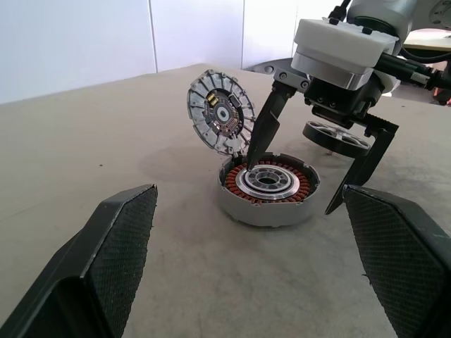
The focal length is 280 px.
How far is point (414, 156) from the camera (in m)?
0.343
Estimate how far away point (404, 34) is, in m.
0.192
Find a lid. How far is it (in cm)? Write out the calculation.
Position in the image: (220, 105)
Opposite edges: (211, 147), (228, 76)
Size in the image = sqrt((228 - 211)^2 + (147 - 76)^2) = 73 px
True size: about 6.6 cm
Depth = focal length * true size / size in the image = 280 * 6.6 / 73 = 25.3 cm
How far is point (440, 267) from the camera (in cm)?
5.9
